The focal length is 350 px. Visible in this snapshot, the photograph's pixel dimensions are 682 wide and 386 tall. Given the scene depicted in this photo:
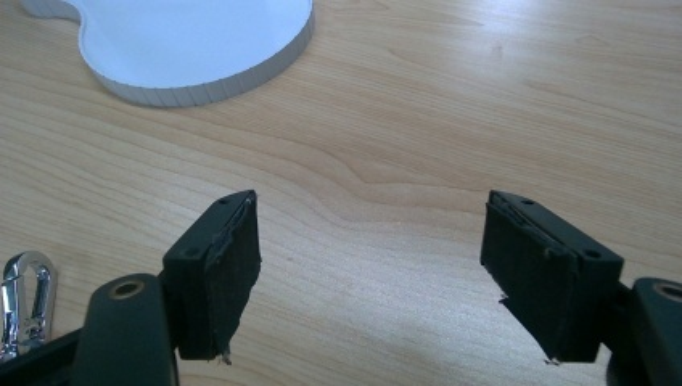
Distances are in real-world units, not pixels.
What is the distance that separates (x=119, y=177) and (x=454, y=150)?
0.189 metres

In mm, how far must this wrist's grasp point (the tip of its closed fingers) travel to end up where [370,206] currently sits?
68

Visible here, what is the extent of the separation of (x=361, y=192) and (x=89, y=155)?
16.1cm

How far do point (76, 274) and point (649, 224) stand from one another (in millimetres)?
280

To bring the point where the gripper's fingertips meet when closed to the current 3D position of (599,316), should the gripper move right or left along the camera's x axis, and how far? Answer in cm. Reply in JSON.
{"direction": "right", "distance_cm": 4.2}

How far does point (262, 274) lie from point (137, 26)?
0.213 meters

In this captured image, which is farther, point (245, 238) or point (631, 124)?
point (631, 124)

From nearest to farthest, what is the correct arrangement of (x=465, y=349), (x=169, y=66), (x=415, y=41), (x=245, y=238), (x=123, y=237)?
(x=245, y=238), (x=465, y=349), (x=123, y=237), (x=169, y=66), (x=415, y=41)

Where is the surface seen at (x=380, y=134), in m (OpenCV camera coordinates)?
(0.024, -0.035, 0.205)

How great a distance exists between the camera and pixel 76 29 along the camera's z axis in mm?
274

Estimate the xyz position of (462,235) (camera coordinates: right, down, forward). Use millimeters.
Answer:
(60, 20, 171)

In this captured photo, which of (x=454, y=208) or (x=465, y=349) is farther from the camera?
(x=454, y=208)

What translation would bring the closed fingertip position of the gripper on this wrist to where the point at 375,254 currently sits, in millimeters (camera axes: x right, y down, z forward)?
(8, 21, 54)

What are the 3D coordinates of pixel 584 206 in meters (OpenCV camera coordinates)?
(0.125, 0.006, 0.177)

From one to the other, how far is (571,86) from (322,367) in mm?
223

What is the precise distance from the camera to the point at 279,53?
8.93 inches

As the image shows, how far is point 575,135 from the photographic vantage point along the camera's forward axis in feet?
0.657

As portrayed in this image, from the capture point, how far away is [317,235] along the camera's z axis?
172mm

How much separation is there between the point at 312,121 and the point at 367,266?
0.315ft

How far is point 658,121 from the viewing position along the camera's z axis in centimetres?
20.4

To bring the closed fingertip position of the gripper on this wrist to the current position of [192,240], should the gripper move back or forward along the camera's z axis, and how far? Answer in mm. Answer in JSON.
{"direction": "back", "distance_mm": 39}

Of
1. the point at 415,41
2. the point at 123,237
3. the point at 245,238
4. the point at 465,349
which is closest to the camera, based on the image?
the point at 245,238

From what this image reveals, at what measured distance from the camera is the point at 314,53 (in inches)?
9.64

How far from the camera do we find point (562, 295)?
0.226ft

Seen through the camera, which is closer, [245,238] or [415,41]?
[245,238]

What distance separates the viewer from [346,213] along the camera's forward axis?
0.585ft

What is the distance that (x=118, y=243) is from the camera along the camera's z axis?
6.83 inches
